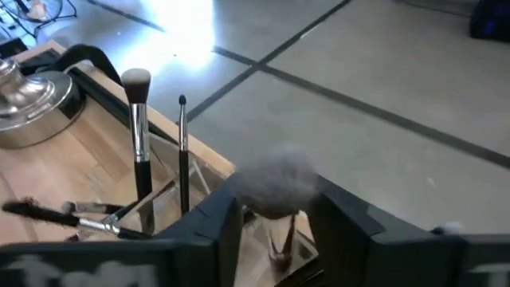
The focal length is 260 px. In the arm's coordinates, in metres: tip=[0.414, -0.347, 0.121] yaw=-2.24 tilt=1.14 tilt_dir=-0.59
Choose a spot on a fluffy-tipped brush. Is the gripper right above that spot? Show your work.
Fluffy-tipped brush: at (280, 195)
Going straight down, the gripper lands at: (292, 276)
Error right in the picture: about 0.001 m
Error up in the picture: about -0.019 m, ignoring height (the point only appears above the landing spot because of the viewpoint)
Picture right, in the arm's axes = (cos(yaw), sin(yaw)) = (cos(-2.24), sin(-2.24)) = (-0.620, -0.784)
Picture up, in the arm's axes = (-sin(yaw), cos(yaw)) = (0.784, -0.620)
Move = error right * picture right + error up * picture up = 0.001 * (-0.620, -0.784) + (-0.019) * (0.784, -0.620) = (-0.016, 0.011) m
Goal = tip + move = (0.414, -0.347) + (-0.016, 0.011) = (0.398, -0.336) m
Length of the move = sqrt((-0.016)^2 + 0.011^2) = 0.019 m
Lined up (within 0.02 m)? 0.019 < 0.02, so yes
